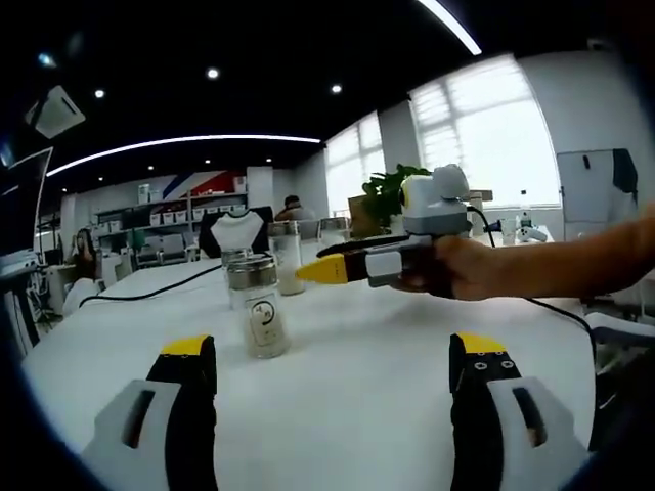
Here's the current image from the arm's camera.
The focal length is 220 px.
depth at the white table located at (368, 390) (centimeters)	11.8
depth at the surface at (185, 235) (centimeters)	388.2
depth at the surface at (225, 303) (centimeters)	30.8
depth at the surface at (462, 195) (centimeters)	18.2
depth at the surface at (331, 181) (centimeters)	423.6
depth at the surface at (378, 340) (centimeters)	18.4
